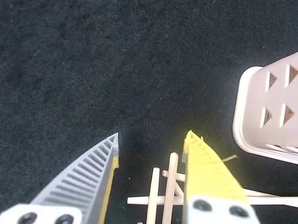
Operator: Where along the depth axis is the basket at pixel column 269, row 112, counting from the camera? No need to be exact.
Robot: ~14 centimetres
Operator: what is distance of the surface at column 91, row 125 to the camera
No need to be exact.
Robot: ~15 centimetres
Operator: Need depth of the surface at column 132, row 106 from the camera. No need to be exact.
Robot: ~16 centimetres
